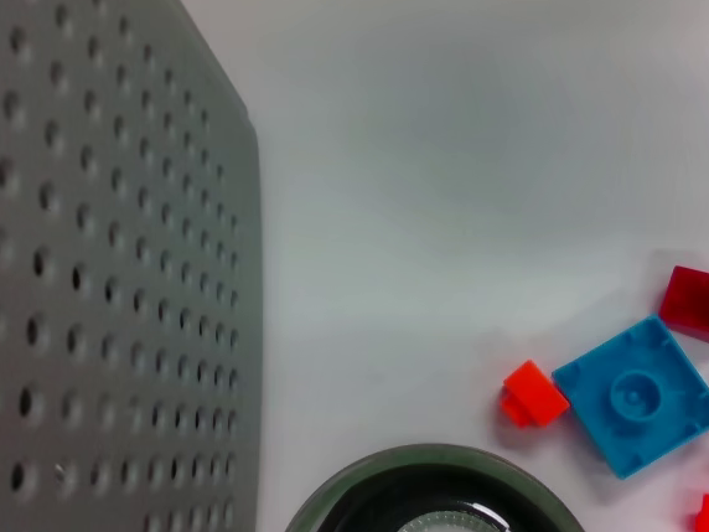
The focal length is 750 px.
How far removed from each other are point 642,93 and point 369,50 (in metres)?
0.085

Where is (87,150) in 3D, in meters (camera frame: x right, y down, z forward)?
(-0.045, -0.019, 0.128)

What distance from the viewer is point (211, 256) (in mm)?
183

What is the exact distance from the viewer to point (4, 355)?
10.4 centimetres

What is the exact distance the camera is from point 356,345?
0.739 feet

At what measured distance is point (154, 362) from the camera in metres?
0.148

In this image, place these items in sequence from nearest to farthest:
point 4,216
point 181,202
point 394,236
point 4,216, point 181,202, point 394,236

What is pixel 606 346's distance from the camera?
0.201 metres

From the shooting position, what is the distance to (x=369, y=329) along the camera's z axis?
0.225 meters

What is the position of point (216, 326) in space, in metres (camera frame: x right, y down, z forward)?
(-0.033, 0.015, 0.183)

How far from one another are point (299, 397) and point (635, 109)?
0.431 ft

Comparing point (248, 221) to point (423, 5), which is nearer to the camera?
point (248, 221)

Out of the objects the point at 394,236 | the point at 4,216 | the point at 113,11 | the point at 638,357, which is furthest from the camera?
the point at 394,236

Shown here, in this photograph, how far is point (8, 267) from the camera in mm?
105

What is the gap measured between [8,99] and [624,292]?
0.167 metres

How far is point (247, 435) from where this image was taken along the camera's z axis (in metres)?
0.203

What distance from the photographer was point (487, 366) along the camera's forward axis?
8.52 inches

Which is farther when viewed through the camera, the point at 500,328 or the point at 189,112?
the point at 500,328

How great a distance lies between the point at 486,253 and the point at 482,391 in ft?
0.133

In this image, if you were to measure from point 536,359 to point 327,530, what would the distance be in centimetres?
7.5

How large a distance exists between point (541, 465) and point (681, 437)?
3.7cm

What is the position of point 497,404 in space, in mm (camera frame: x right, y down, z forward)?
(40, 39, 213)

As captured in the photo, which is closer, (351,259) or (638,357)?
(638,357)
